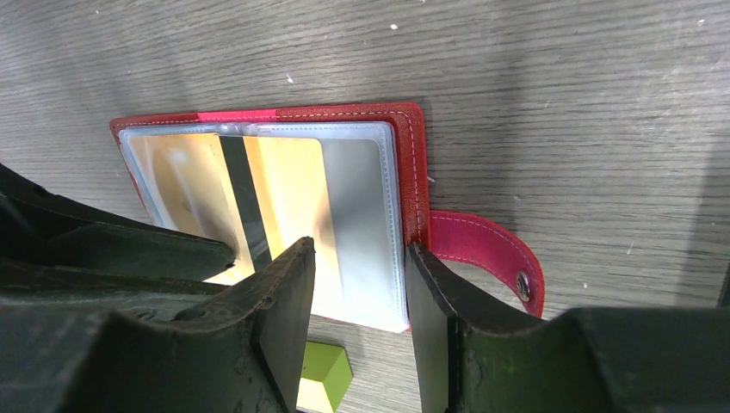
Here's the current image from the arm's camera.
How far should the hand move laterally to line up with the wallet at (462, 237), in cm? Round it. right 4 cm
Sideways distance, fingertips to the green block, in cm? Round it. left 2 cm
